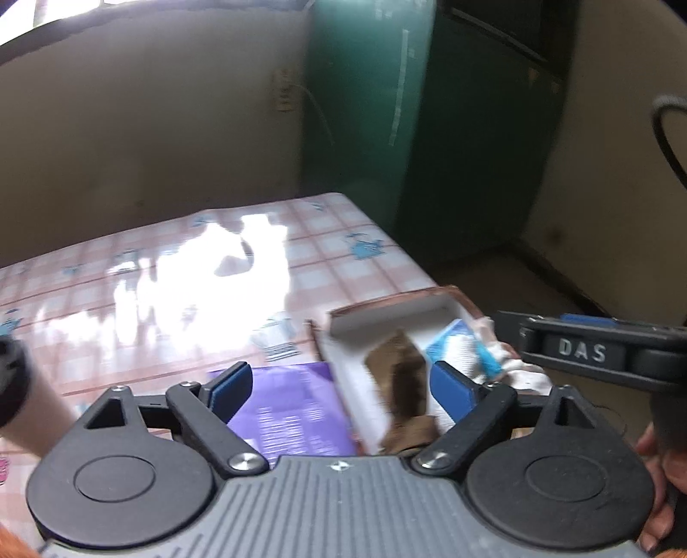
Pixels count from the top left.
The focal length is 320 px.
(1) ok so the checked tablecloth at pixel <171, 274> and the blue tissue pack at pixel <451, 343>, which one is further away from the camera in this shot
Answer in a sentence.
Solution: The checked tablecloth sits farther back.
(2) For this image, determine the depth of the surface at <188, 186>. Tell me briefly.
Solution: Roughly 100.4 cm from the viewpoint.
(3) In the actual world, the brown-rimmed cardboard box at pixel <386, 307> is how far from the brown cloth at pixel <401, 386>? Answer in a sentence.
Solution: My estimate is 12.5 cm.
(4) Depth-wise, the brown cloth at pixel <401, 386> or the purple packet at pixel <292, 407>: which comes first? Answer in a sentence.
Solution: It's the purple packet.
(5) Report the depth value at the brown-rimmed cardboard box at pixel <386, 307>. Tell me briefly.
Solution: Approximately 35.9 cm.
